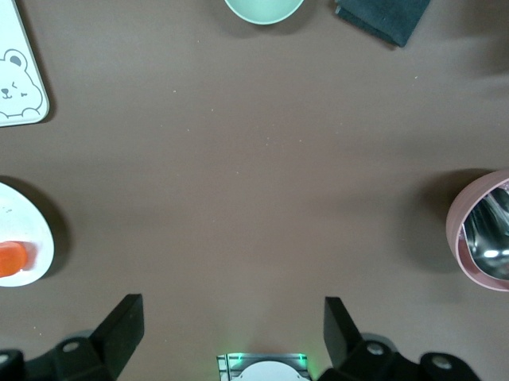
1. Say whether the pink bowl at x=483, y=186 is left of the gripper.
No
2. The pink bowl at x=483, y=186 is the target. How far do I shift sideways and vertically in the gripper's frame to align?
13.4 inches right; 1.4 inches up
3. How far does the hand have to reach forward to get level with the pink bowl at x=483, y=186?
11.0 inches
